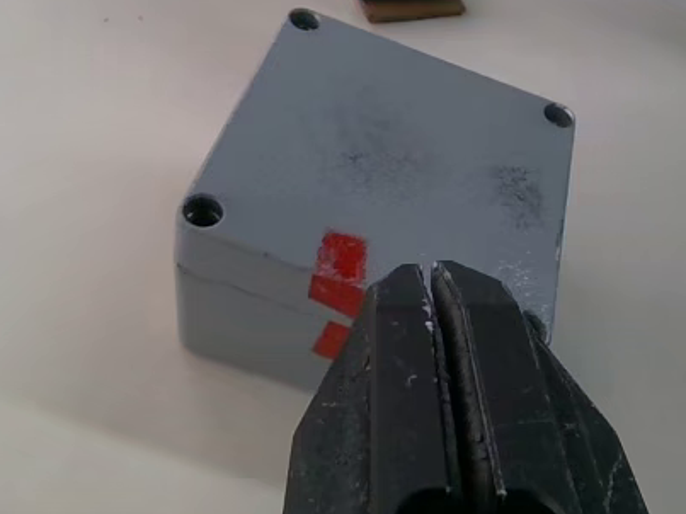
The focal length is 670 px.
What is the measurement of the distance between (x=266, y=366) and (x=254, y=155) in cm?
5.3

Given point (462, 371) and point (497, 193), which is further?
point (497, 193)

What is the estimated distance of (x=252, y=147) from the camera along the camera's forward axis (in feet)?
0.464

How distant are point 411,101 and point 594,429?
10.7 centimetres

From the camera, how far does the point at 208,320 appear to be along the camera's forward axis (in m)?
0.153

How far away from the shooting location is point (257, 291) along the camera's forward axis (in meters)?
0.140

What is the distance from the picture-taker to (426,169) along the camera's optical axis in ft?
0.483

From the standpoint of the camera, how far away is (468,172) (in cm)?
14.7

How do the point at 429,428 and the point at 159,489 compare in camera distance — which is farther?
the point at 159,489

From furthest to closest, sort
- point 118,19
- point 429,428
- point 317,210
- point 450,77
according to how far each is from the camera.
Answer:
1. point 118,19
2. point 450,77
3. point 317,210
4. point 429,428

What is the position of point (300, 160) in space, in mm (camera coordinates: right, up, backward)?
(-9, 21, -143)

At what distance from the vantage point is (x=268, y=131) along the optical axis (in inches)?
5.70

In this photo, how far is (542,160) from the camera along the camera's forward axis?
0.151 metres

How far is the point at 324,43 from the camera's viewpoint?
16.3 cm

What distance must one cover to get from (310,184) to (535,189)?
0.050 metres

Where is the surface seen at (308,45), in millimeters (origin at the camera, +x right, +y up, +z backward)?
(-8, 52, -162)

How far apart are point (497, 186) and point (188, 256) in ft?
0.220

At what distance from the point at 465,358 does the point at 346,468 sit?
1.8 centimetres

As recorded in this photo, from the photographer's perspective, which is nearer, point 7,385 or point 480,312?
point 480,312

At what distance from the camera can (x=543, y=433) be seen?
6.2 centimetres

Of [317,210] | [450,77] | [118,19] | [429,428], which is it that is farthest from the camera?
[118,19]

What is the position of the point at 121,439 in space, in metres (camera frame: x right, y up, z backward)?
(-0.049, -0.041, -0.153)

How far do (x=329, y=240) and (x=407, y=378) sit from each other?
0.070 meters
